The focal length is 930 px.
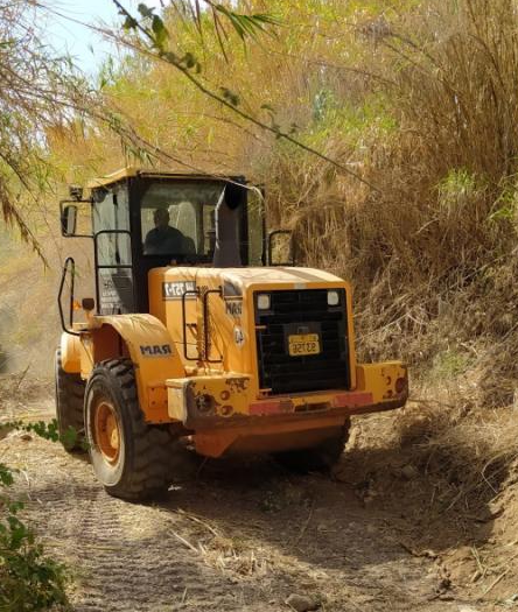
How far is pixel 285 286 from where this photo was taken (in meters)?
5.89

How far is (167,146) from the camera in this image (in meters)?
9.03

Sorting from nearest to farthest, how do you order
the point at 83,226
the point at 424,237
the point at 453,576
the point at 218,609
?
the point at 218,609 < the point at 453,576 < the point at 424,237 < the point at 83,226

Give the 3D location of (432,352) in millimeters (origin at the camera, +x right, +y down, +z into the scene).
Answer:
(1339, 361, 7216)

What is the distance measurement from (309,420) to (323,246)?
294 centimetres

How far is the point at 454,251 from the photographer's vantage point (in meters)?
7.36

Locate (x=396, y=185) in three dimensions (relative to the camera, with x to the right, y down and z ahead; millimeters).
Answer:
(1095, -959, 7482)

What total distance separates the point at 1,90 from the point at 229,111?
5.88m

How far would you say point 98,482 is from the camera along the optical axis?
22.0 ft

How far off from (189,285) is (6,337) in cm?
537

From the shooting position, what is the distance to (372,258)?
813cm

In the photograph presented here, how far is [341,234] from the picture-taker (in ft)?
27.0

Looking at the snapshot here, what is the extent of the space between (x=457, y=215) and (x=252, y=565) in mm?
3485

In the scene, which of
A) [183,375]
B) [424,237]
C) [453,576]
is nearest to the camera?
[453,576]

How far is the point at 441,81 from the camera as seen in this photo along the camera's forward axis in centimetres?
684

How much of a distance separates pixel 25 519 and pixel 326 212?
4.21 metres

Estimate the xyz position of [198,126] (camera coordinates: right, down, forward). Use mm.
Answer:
(-592, -1768, 9219)

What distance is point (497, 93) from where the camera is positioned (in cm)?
662

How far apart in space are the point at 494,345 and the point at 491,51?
6.70ft

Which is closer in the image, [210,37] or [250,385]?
[250,385]

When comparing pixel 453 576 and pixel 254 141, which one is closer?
pixel 453 576

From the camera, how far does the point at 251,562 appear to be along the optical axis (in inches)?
187

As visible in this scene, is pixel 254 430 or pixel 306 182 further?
pixel 306 182
